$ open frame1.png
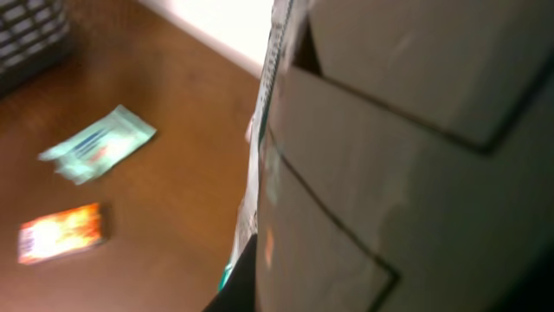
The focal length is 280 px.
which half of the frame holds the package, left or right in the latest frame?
left
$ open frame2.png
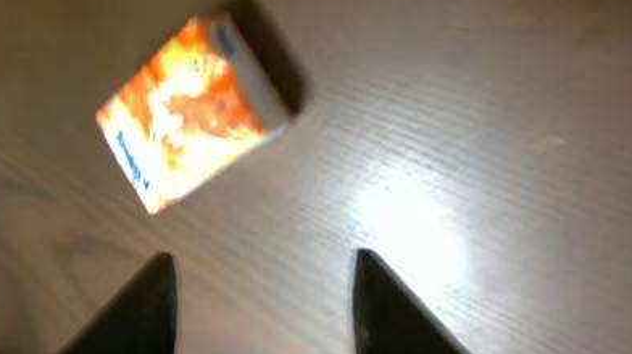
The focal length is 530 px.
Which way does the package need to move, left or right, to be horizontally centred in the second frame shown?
right
